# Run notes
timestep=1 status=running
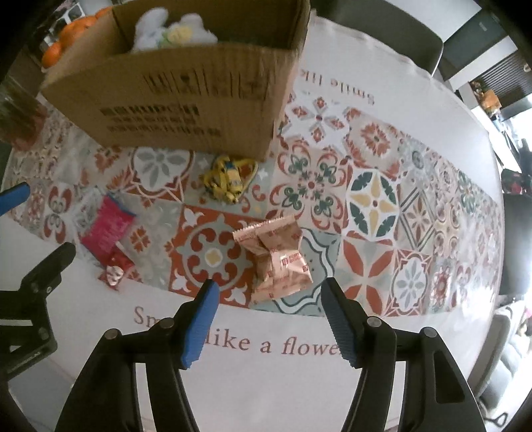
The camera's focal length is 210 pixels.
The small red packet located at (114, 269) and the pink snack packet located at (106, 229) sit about 4.8 cm from each other.
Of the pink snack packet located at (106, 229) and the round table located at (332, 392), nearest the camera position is the pink snack packet.
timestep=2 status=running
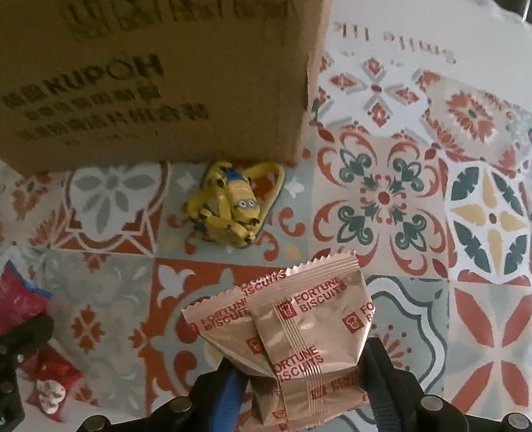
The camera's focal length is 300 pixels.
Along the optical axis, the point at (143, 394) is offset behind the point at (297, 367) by 6.1 cm.
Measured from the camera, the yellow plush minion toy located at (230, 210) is 15.8 cm away.
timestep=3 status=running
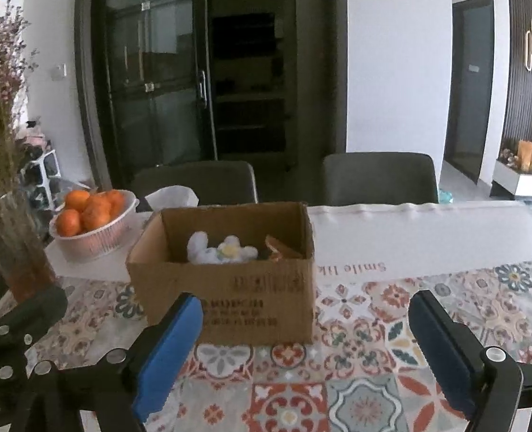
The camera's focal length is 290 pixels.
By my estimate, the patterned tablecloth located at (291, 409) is 29.7 cm from the camera.
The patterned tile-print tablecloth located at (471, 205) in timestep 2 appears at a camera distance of 18.3 cm.
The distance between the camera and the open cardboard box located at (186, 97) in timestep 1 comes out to 11.2 cm.
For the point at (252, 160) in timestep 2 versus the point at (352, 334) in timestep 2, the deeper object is the point at (252, 160) in timestep 2.
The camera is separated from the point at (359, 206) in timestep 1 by 23.8 cm.
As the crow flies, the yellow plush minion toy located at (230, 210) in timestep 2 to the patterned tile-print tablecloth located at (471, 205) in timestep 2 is 16.7 cm.
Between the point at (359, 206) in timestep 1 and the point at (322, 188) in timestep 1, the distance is 5.4 cm.
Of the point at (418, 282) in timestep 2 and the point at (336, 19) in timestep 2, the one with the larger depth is the point at (336, 19) in timestep 2.
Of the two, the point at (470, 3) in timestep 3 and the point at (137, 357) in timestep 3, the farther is the point at (470, 3) in timestep 3.
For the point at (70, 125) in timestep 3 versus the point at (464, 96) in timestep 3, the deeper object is the point at (464, 96) in timestep 3.
